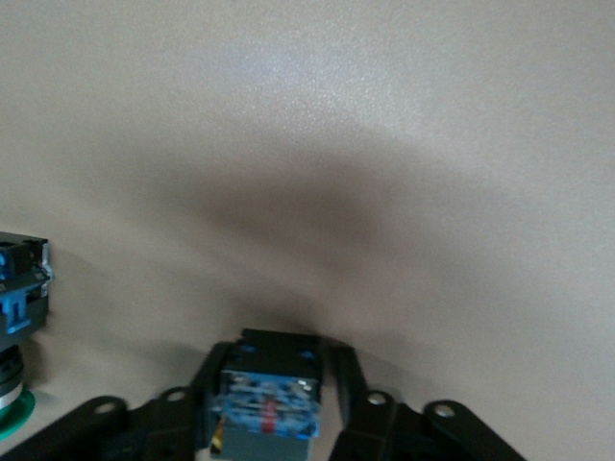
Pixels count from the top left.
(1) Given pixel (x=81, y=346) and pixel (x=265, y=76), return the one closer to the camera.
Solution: pixel (x=265, y=76)
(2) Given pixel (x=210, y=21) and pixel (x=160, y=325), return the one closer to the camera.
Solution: pixel (x=210, y=21)
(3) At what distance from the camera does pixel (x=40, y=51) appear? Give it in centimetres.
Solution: 12.9 centimetres
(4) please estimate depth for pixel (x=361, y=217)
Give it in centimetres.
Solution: 13.8 centimetres
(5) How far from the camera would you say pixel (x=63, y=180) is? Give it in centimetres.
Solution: 14.0 centimetres
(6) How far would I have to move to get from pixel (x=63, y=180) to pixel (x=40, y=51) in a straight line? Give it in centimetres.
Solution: 4.5 centimetres
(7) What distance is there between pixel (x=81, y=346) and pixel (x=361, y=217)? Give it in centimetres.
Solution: 13.1 centimetres
